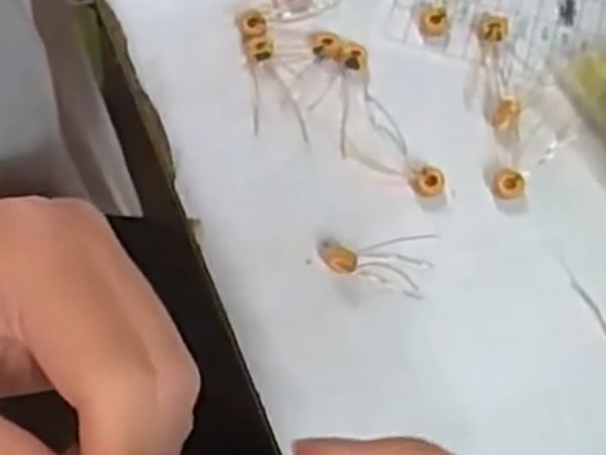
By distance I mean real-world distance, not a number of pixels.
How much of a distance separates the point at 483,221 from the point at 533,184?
2.6 centimetres

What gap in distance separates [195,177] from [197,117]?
0.03m

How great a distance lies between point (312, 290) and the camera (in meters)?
0.35

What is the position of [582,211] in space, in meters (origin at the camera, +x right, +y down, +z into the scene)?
(0.106, -0.006, 0.378)

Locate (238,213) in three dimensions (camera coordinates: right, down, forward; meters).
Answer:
(-0.026, -0.005, 0.358)

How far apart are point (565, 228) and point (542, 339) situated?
46 millimetres

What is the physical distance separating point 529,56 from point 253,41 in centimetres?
11.5

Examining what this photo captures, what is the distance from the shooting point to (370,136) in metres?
0.38

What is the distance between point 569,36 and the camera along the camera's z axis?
40.7cm

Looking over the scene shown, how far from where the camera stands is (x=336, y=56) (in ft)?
1.25

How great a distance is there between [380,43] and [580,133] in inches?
3.42

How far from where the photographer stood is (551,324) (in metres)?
0.36

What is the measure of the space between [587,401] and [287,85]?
0.539 feet

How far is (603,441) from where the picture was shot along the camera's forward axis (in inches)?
13.66

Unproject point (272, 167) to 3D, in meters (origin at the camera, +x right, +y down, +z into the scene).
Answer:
(-0.013, -0.024, 0.367)

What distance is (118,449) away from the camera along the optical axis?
18.7 centimetres

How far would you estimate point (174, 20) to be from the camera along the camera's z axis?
384 mm

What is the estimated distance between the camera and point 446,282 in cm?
35.8
